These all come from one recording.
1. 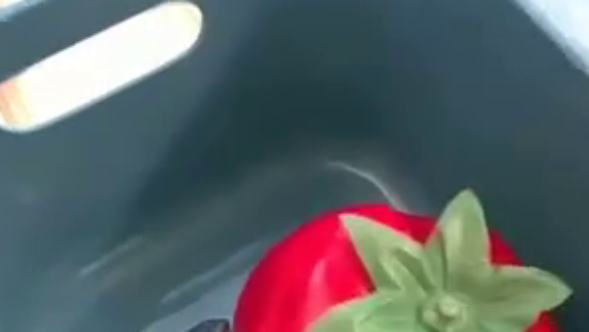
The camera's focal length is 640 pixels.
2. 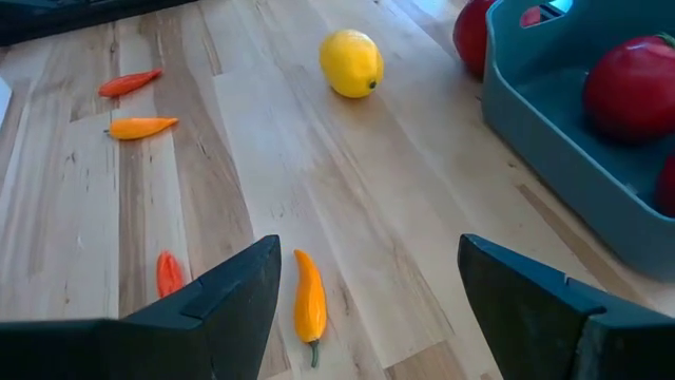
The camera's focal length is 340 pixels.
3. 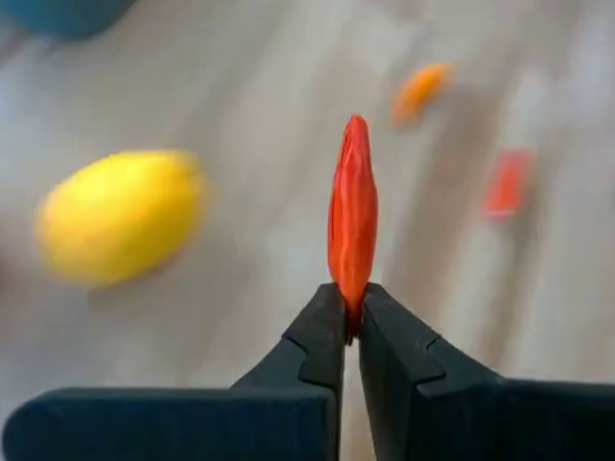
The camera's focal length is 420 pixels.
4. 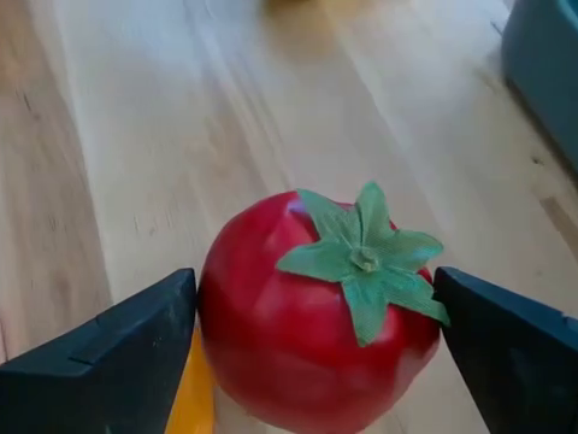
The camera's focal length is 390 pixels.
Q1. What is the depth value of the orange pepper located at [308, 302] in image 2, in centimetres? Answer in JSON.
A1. {"estimate_cm": 19.0}

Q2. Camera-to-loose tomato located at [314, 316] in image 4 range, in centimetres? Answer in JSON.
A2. {"estimate_cm": 8.7}

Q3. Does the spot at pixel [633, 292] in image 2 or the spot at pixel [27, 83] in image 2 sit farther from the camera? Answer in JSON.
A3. {"estimate": "spot at pixel [27, 83] in image 2"}

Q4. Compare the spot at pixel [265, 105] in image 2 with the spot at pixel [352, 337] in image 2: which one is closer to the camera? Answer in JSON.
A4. {"estimate": "spot at pixel [352, 337] in image 2"}

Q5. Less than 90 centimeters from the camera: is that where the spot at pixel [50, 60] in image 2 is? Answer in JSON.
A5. {"estimate": true}

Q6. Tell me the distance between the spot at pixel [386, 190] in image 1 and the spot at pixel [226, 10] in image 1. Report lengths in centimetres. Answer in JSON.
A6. {"estimate_cm": 7.1}

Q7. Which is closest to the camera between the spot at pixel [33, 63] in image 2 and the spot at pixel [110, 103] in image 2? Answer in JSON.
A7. {"estimate": "spot at pixel [110, 103] in image 2"}

